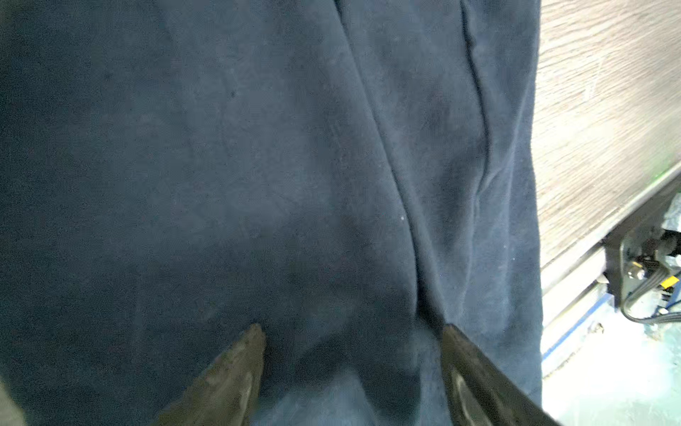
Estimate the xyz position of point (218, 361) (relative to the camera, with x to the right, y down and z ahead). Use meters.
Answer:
(-0.038, 0.044, 0.072)

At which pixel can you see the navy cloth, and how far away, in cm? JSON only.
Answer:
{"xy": [258, 166], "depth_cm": 8.8}

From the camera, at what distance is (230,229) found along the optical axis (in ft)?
0.283

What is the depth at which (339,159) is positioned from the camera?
9.5 cm

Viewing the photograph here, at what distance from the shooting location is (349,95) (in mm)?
91

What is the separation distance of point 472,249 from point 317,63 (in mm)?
112

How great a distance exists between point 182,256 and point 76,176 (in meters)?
0.036

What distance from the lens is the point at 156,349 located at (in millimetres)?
83

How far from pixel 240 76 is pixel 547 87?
0.566ft

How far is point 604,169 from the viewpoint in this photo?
183mm

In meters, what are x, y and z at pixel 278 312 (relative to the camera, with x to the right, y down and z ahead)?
(-0.026, 0.040, 0.096)

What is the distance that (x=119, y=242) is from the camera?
0.077m

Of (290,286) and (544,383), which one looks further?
(544,383)

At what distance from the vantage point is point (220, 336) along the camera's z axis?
0.090m

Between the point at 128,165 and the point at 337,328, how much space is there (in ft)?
0.311

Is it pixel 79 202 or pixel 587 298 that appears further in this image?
pixel 587 298

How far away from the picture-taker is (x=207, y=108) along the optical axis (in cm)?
8.1
